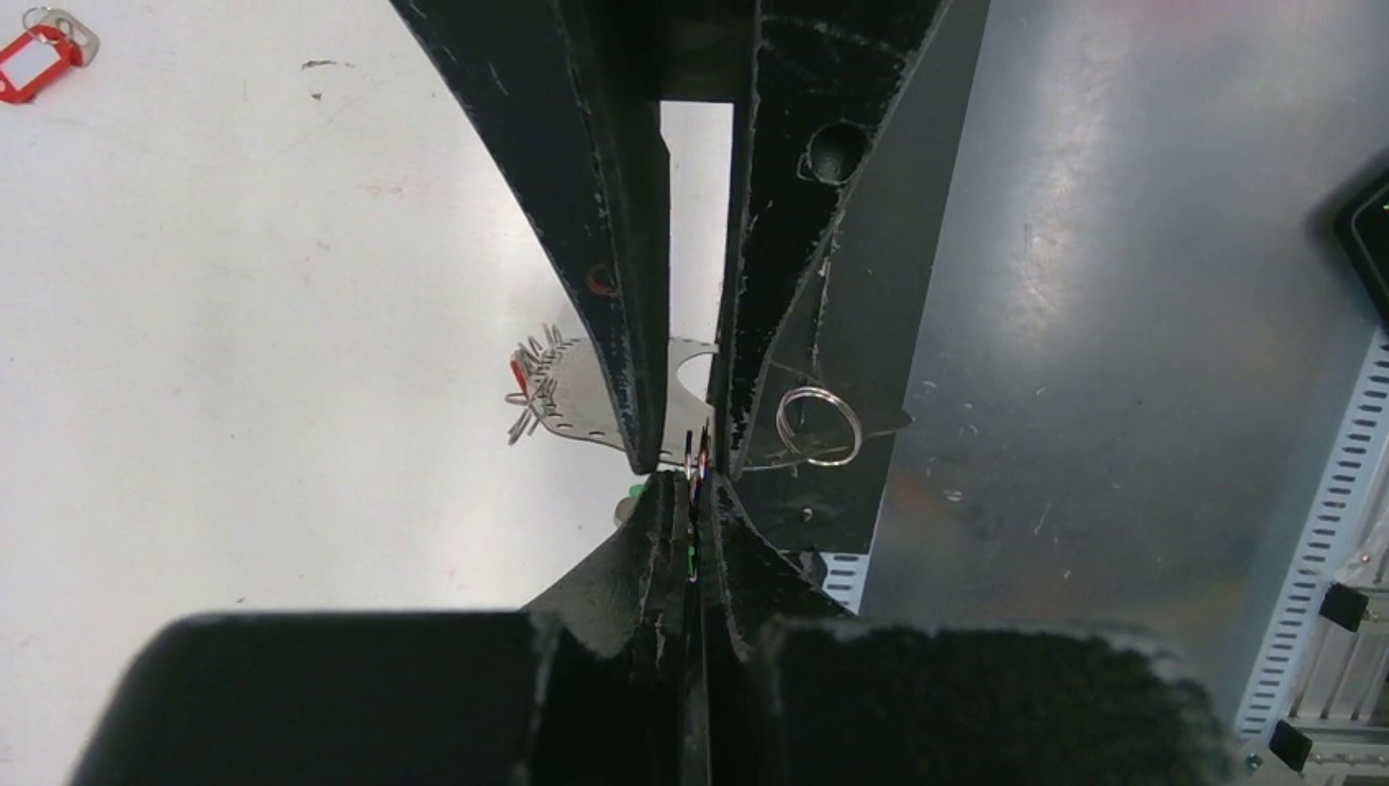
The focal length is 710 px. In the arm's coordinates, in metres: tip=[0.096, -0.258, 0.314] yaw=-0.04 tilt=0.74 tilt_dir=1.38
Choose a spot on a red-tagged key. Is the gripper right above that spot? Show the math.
Red-tagged key: at (36, 63)
Spot straight below the gripper: (640, 362)
Gap right in the image ≈ -0.300 m
Gap up in the image ≈ 0.156 m
Image right, in the arm's axes = (cos(yaw), sin(yaw)) = (cos(-0.04), sin(-0.04)) = (0.999, -0.040)
Image up, in the arm's axes = (-sin(yaw), cos(yaw)) = (0.040, 0.999)
Move = gap right × image right + gap up × image up = -0.300 × (0.999, -0.040) + 0.156 × (0.040, 0.999) = (-0.293, 0.168) m
Target = tip + move = (0.096, -0.258) + (-0.293, 0.168) = (-0.197, -0.090) m
Distance to move = √((-0.293)² + 0.168²) = 0.338 m
Lined up (within 0.02 m)? 0.338 ≥ 0.02, so no
